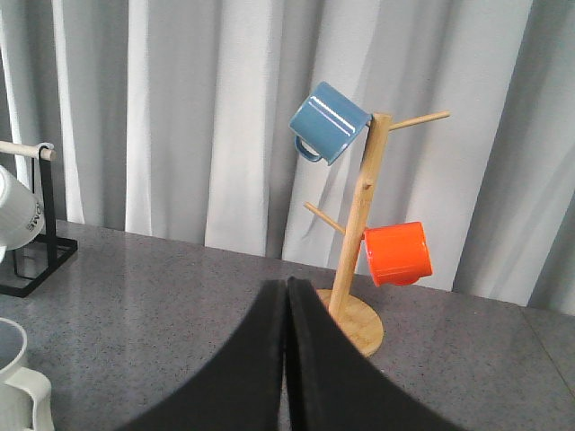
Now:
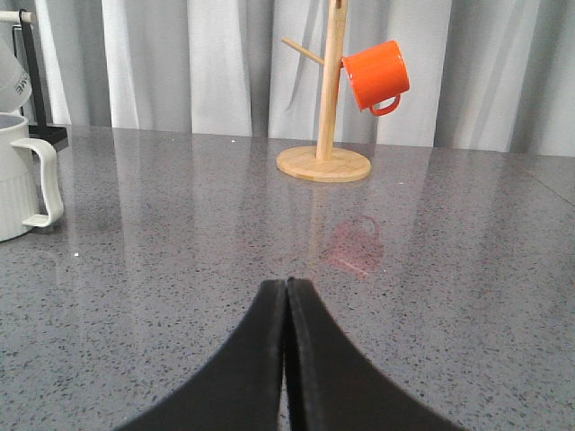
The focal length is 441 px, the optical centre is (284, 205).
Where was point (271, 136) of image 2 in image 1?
[285, 258]
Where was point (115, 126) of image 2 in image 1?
[128, 230]
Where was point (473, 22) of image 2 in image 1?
[506, 181]
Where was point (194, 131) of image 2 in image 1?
[207, 244]
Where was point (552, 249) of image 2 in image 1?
out of view
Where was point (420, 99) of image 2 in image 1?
[443, 248]
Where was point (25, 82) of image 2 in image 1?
[38, 217]
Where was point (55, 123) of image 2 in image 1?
[67, 224]
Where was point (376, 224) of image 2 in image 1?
out of view
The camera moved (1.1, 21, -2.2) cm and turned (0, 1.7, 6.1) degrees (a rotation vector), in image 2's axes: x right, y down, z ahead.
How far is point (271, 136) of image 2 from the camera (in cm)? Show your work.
Match in image 1: (285, 258)
Lens distortion: small
With the camera's turn undone = (285, 258) rotated by (0, -1.7, -6.1) degrees = (278, 258)
Parallax in y = 258 - 136 = 122 px
Pixels from centre = 258 - 205 = 53 px
Depth = (focal length × move down - pixels from centre × move ahead) / parallax = (441 × 21 - 53 × (-2.2)) / 122 = (9261 - (-116.6)) / 122 = 9377.6 / 122 = 76.9 cm
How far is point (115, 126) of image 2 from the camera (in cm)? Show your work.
Match in image 1: (128, 230)
Lens distortion: small
With the camera's turn undone = (128, 230) rotated by (0, -1.7, -6.1) degrees = (117, 248)
Parallax in y = 248 - 126 = 122 px
Pixels from centre = 248 - 205 = 43 px
Depth = (focal length × move down - pixels from centre × move ahead) / parallax = (441 × 21 - 43 × (-2.2)) / 122 = (9261 - (-94.6)) / 122 = 9355.6 / 122 = 76.7 cm
